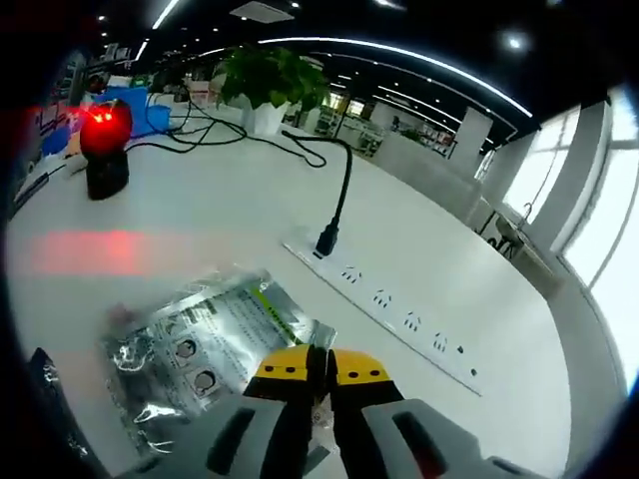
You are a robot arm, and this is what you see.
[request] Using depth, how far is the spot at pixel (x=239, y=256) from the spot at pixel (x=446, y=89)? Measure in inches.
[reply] around 219.2 in
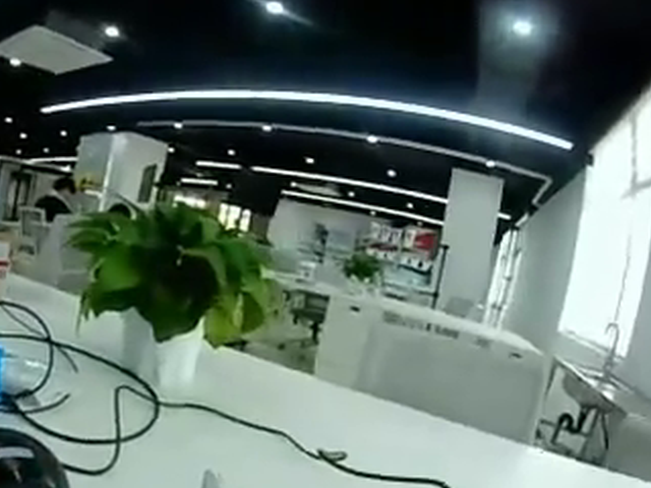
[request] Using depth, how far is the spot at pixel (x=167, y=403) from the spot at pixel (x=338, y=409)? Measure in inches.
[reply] around 12.5 in
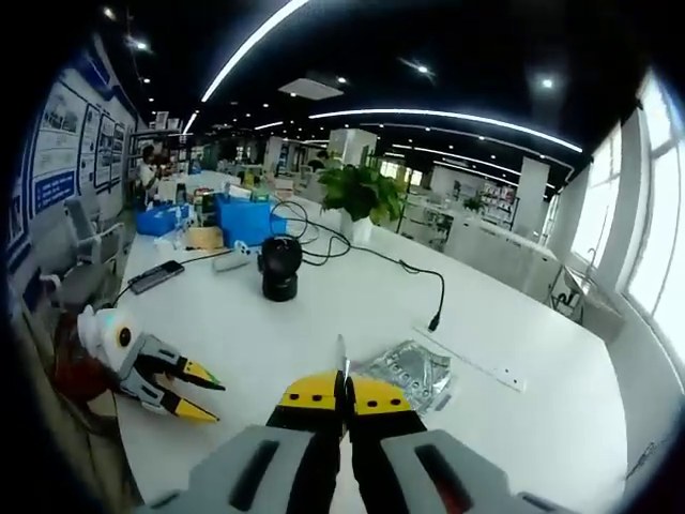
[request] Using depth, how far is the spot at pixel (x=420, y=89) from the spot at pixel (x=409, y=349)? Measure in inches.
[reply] around 156.5 in
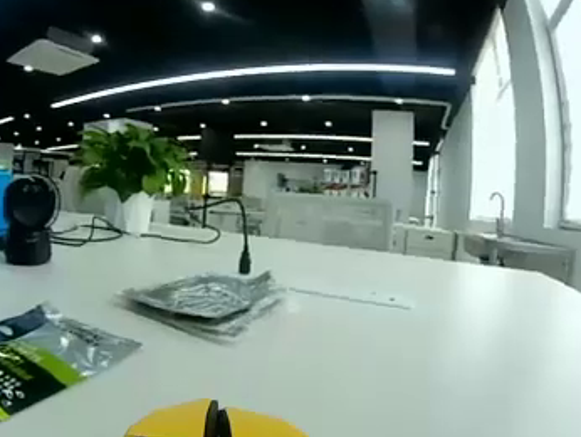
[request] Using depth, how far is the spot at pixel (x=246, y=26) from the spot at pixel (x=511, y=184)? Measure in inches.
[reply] around 116.4 in
